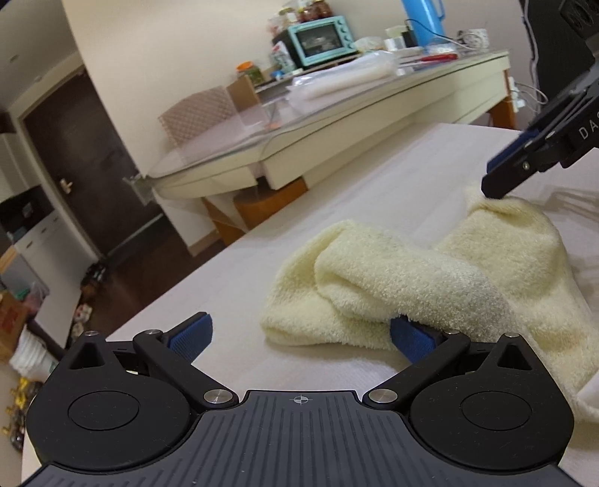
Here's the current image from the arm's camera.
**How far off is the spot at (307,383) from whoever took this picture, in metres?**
roughly 0.148 metres

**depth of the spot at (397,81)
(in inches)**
roughly 13.9 inches

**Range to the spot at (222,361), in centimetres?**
roughly 18.6 centimetres

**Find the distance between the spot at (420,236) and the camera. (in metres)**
roughly 0.207 metres

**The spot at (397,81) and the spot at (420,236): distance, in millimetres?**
roughly 288 millimetres

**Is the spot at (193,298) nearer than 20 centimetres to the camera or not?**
no

